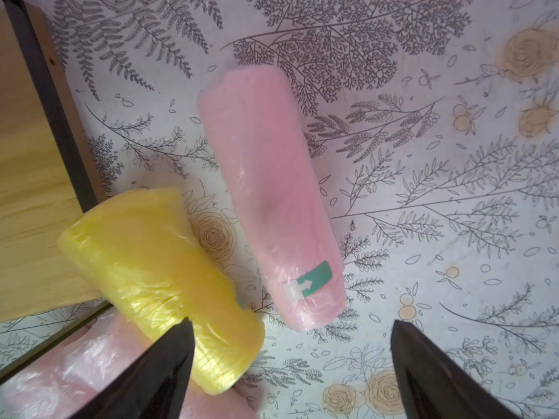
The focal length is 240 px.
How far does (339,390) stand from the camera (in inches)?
7.64

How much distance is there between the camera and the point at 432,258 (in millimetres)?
168

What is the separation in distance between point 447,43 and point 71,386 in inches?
13.46

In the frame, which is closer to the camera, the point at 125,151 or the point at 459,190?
the point at 459,190

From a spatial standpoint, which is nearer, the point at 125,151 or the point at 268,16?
the point at 268,16

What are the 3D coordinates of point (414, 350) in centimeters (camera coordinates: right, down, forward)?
(4.7, 4.5, 8.0)

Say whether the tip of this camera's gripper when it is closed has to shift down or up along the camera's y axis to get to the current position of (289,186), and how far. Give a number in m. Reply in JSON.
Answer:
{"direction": "up", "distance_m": 0.062}

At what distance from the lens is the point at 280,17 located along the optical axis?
0.519ft

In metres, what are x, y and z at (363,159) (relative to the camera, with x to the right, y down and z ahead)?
(0.060, -0.034, 0.164)

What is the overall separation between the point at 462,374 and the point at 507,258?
0.491 feet

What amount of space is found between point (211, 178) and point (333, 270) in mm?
107

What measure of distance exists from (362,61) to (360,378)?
0.22 meters

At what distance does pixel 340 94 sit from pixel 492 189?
12.5 cm

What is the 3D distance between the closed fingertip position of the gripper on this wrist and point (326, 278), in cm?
5.0

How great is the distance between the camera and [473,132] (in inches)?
6.10

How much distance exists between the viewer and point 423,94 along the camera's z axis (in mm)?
153

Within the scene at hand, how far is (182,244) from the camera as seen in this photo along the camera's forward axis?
0.510 feet

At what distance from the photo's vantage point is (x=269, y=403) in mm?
206

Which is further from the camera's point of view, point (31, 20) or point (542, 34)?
point (31, 20)

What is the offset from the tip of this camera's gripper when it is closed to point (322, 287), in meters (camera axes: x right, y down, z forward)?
(0.021, -0.006, 0.042)

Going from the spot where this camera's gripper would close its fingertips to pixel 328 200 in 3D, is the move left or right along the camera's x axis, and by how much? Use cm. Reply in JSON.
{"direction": "right", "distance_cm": 3.2}

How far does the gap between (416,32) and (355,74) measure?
4.7 cm

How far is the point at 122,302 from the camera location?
0.15 meters

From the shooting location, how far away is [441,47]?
0.15m

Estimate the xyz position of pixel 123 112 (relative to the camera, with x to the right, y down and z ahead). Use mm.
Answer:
(-115, -67, 178)
